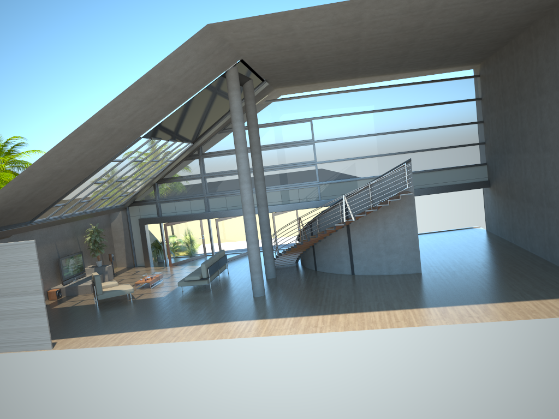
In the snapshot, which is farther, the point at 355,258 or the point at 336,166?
the point at 336,166

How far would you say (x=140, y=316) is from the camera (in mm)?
14087

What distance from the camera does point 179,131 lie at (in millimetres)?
16838

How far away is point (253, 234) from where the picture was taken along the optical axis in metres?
14.6

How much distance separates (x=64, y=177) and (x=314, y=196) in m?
10.2

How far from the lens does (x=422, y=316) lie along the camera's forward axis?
11.2 meters

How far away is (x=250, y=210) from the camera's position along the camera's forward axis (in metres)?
14.6

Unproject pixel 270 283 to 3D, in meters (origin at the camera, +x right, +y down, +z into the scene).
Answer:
(-0.30, 2.49, 16.32)

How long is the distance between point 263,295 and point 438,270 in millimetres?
5596

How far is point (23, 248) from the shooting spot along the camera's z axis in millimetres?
11859

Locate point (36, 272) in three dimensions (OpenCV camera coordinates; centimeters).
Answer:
(-595, 155, 1187)

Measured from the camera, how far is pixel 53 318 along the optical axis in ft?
49.4

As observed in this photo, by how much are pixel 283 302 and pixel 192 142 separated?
339 inches

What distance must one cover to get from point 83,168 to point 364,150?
11.3 metres

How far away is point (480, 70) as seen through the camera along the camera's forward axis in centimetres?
2006

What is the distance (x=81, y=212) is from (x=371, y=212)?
10.9 m

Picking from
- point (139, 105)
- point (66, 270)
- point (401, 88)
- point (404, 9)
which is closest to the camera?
point (404, 9)

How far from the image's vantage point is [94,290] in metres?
16.1

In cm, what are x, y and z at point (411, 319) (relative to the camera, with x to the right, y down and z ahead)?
(304, 253, 1115)

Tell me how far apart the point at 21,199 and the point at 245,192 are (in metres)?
6.20

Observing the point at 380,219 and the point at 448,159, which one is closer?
the point at 380,219

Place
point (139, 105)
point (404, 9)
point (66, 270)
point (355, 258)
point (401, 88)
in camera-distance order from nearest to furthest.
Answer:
point (404, 9)
point (139, 105)
point (355, 258)
point (66, 270)
point (401, 88)
